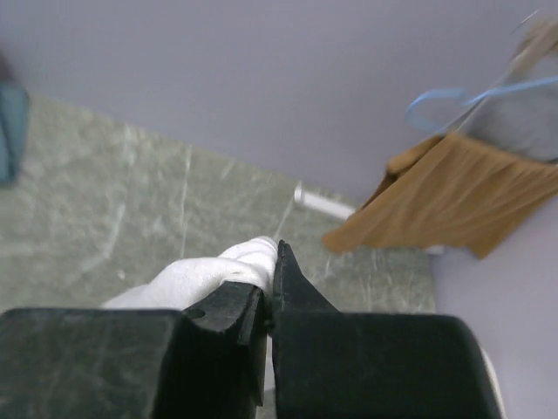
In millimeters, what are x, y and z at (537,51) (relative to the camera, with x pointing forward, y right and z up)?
(324, 240, 150)

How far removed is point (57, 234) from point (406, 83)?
1.912 feet

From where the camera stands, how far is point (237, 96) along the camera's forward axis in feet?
1.92

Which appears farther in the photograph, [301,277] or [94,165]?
[94,165]

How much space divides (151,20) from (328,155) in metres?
0.38

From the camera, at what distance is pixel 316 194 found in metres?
0.74

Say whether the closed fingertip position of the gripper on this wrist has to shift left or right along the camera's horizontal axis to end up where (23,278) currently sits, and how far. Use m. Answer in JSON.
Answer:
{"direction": "left", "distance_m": 0.357}

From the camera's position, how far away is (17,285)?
1.516 ft

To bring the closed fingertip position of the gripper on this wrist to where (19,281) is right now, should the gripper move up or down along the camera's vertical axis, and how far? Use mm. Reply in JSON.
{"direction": "down", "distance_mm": 83}

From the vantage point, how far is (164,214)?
593mm

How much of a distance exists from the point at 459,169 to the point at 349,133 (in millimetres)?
231

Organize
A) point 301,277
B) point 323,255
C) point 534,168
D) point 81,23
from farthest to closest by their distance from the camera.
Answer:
point 323,255
point 81,23
point 534,168
point 301,277

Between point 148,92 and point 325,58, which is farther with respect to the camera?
point 148,92

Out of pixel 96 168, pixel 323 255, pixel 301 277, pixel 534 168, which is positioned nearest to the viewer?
pixel 301 277

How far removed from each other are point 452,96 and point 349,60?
17.8cm

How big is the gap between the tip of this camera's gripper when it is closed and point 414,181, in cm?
35.1

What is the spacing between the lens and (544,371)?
0.52m

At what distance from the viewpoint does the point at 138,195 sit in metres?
0.59

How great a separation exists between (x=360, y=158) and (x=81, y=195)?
50.1 centimetres

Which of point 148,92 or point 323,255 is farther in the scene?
point 323,255

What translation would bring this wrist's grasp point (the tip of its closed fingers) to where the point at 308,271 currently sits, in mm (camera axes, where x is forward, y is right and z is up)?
(493, 47, -101)

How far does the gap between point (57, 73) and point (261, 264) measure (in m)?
0.66

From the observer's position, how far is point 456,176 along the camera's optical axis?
45.7 cm

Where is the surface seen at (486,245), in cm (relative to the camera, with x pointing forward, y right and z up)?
(64.7, 38.2, -7.2)

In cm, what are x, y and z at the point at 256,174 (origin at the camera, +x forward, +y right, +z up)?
(71.3, -6.1, 7.0)

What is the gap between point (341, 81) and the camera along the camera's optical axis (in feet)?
1.78

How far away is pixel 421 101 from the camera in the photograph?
21.32 inches
